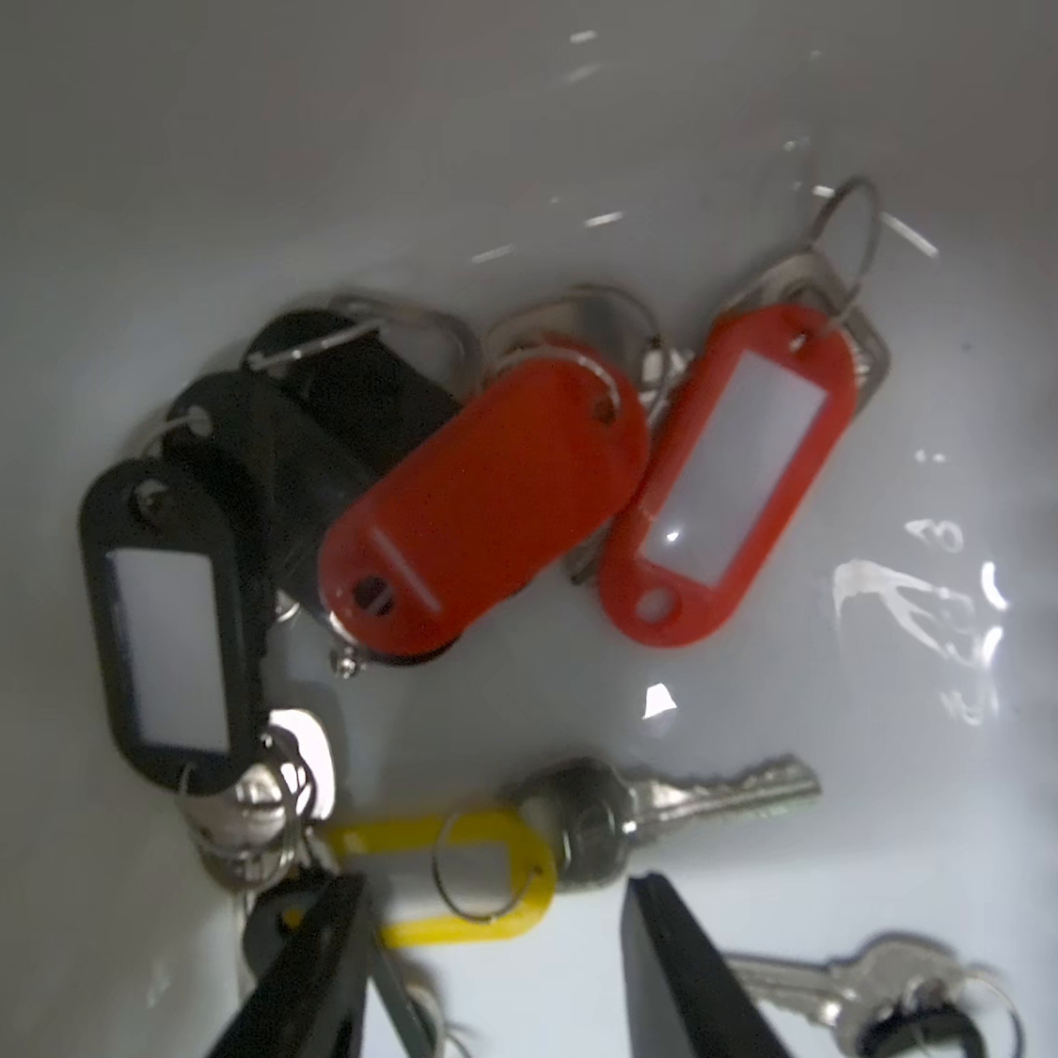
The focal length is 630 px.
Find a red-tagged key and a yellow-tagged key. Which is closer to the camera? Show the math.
Red-tagged key: at (521, 476), depth: about 8.6 cm
Yellow-tagged key: at (465, 899), depth: about 10.9 cm
Depths: 8.6 < 10.9
Answer: red-tagged key
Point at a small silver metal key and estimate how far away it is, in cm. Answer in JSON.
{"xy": [596, 813], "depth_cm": 10.6}
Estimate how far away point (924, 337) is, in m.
0.088
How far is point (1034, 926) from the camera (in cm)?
11.5
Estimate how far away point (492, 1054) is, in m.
0.121
